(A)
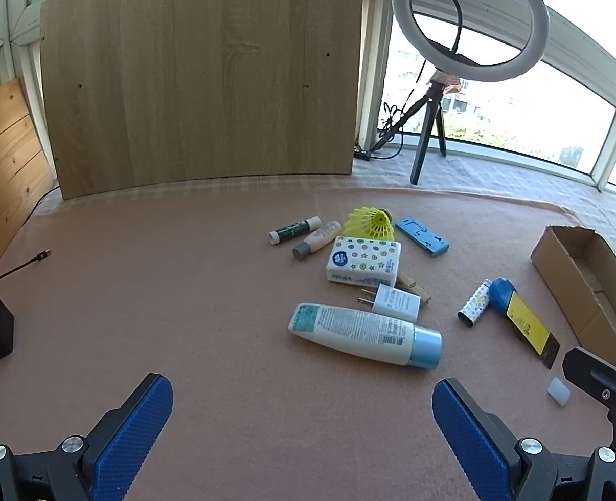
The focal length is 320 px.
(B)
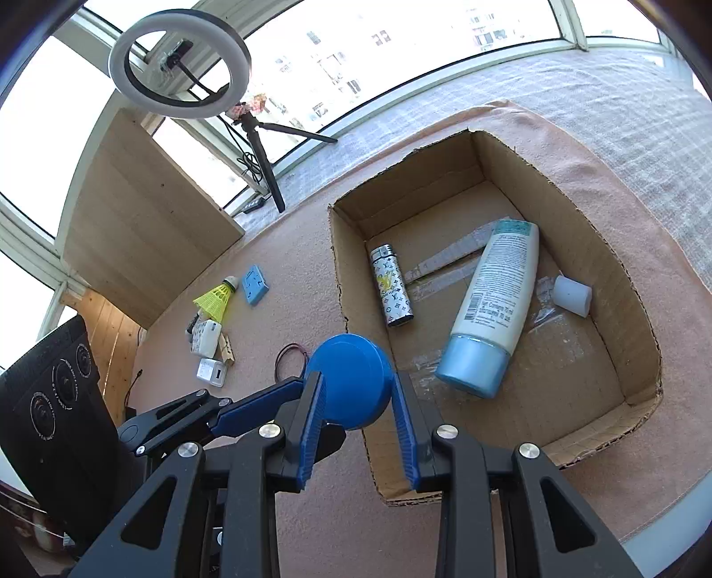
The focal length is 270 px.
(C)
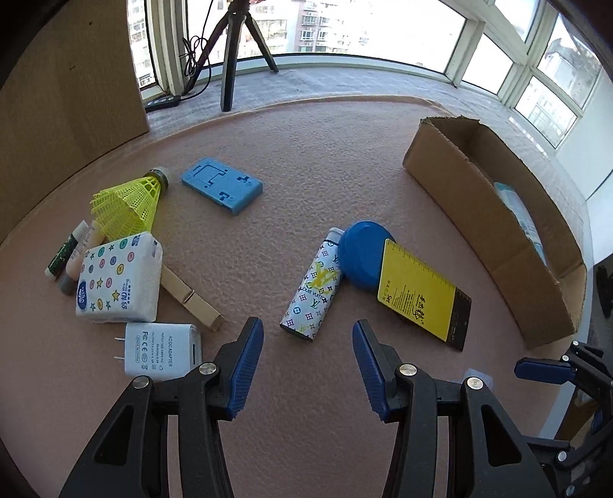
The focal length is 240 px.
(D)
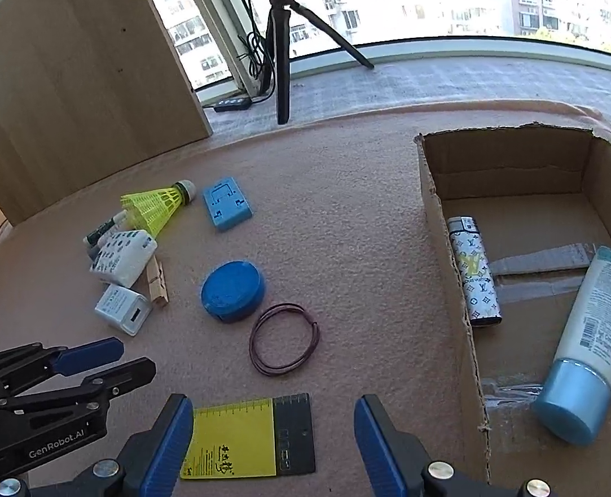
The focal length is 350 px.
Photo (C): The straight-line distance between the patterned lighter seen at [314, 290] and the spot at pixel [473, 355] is 142mm.
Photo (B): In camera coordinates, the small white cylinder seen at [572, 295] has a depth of 142mm.
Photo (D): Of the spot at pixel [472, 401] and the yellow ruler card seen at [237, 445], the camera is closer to the spot at pixel [472, 401].
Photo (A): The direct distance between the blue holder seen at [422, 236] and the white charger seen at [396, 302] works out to 147mm.
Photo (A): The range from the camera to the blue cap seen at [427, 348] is 259mm.
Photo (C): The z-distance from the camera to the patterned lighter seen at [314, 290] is 147mm.
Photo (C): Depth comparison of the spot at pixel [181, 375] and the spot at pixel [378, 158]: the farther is the spot at pixel [378, 158].
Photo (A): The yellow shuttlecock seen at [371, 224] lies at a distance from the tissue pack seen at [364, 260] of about 56mm.
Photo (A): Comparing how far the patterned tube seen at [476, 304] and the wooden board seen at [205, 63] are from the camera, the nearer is the patterned tube.
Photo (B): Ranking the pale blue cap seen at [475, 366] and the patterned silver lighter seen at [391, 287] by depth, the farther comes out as the patterned silver lighter.
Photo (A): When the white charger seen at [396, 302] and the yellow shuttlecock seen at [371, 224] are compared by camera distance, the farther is the yellow shuttlecock.
